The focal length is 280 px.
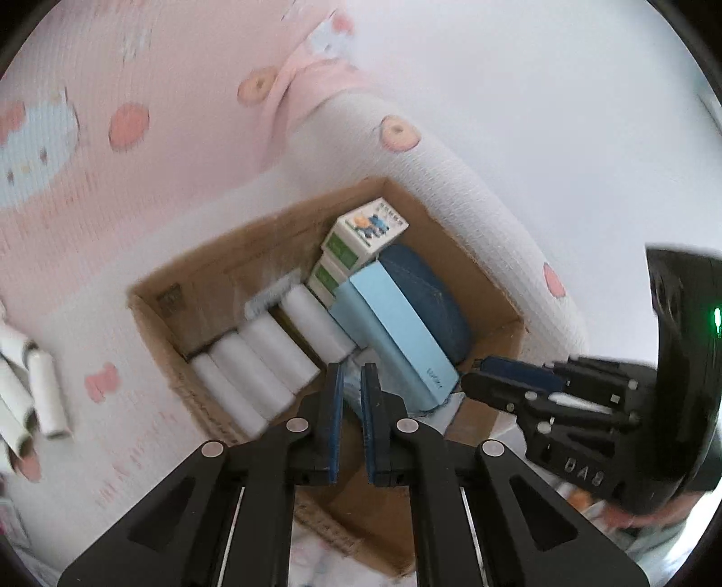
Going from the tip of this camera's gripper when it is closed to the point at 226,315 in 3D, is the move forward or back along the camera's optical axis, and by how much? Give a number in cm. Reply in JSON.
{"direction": "forward", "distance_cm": 11.6}

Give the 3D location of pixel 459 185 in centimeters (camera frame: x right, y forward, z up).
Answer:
(12.3, 29.0, 13.5)

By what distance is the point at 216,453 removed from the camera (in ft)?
0.21

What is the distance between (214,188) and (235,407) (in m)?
0.35

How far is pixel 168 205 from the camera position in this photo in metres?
0.35

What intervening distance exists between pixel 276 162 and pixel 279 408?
37.9 centimetres

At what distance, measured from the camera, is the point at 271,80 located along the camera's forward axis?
0.33m

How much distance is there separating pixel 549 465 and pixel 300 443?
0.339ft

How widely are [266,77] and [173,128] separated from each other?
168 mm

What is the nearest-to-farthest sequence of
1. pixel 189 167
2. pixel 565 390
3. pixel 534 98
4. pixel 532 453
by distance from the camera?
1. pixel 532 453
2. pixel 565 390
3. pixel 534 98
4. pixel 189 167

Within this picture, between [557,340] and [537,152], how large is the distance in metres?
0.26

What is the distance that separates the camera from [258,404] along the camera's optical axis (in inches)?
10.48

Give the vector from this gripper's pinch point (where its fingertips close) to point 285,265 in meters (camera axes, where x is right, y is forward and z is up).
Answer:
(-0.069, 0.136, 0.069)

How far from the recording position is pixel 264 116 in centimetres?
35.2

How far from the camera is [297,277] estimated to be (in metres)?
0.30

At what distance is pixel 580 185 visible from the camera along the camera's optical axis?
0.27 meters

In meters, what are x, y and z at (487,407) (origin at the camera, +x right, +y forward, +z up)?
(0.121, 0.220, -0.099)

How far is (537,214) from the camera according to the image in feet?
1.06

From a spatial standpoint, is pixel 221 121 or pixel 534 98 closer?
pixel 534 98

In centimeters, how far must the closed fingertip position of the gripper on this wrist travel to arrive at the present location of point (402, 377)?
14.2

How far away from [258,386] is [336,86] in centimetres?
39.7

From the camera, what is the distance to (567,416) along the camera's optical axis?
94mm

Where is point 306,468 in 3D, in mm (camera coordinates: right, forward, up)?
(-14, 67, -47)

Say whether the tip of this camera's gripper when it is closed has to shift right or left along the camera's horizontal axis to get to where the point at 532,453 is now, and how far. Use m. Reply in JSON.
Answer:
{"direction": "right", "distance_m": 0.079}

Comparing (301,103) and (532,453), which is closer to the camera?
(532,453)

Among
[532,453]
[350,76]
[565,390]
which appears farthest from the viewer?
[350,76]

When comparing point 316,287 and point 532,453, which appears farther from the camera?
point 316,287
